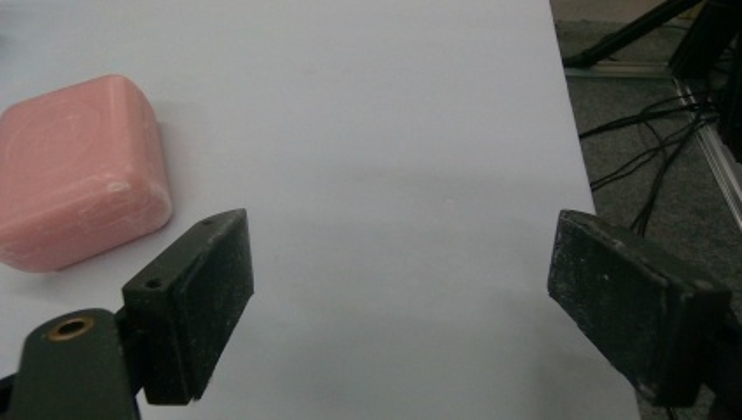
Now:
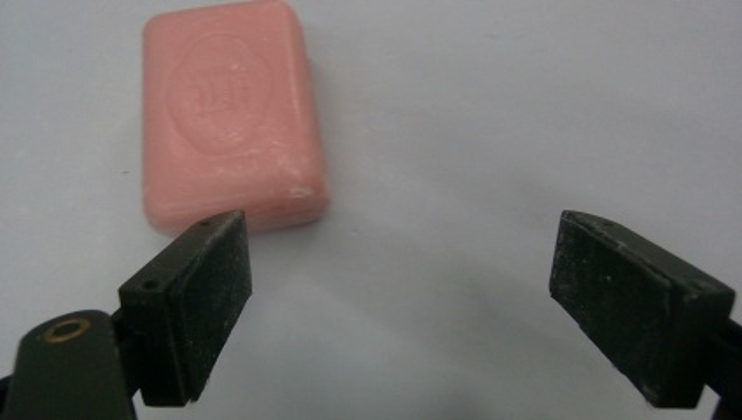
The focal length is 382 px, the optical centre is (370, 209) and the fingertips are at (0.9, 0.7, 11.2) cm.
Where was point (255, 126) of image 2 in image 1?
[82, 151]
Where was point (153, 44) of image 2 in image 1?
[6, 121]
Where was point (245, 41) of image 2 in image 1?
[83, 101]
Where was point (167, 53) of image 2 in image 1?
[16, 123]
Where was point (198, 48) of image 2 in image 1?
[43, 114]
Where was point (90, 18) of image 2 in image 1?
out of view
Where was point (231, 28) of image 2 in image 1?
[73, 96]
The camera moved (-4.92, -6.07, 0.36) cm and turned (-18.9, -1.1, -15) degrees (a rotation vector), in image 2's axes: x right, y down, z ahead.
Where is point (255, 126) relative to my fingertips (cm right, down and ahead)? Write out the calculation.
Match in image 1: (82, 151)
Lens distortion: small
Without the rotation = (82, 151) rotated by (18.9, 1.1, 15) degrees = (97, -74)
Shift in y = -74 - 126 = -200 px
Pixels from centre = -74 - 209 = -283 px
Depth = (focal length * move down - pixels from centre * move ahead) / shift = (382 * (-6.07) - (-283) * 0.36) / (-200) = (-2318.74 - (-101.88)) / (-200) = -2216.86 / (-200) = 11.1 cm
Right of the camera = (x - centre x) * depth / focal length = (255 - 370) * 11.1 / 382 = -3.3 cm
Down from the camera = (y - centre y) * depth / focal length = (126 - 209) * 11.1 / 382 = -2.4 cm
From the fingertips = (right, down, depth) - fingertips = (-3.3, -2.4, 11.1) - (0.9, 0.7, 11.2) = (-4.2, -3.1, -0.1) cm
Would the fingertips close on that exact spot? no
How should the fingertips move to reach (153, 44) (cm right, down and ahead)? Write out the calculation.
Match in image 1: (6, 121)
Lens distortion: small
Without the rotation = (6, 121) rotated by (18.9, 1.1, 15) degrees = (9, -139)
Shift in y = -139 - 44 = -183 px
Pixels from centre = -139 - 209 = -348 px
Depth = (focal length * move down - pixels from centre * move ahead) / shift = (382 * (-6.07) - (-348) * 0.36) / (-183) = (-2318.74 - (-125.28)) / (-183) = -2193.46 / (-183) = 12.0 cm
Right of the camera = (x - centre x) * depth / focal length = (153 - 370) * 12.0 / 382 = -6.8 cm
Down from the camera = (y - centre y) * depth / focal length = (44 - 209) * 12.0 / 382 = -5.2 cm
From the fingertips = (right, down, depth) - fingertips = (-6.8, -5.2, 12.0) - (0.9, 0.7, 11.2) = (-7.7, -5.9, 0.8) cm
Would the fingertips close on that exact spot? no
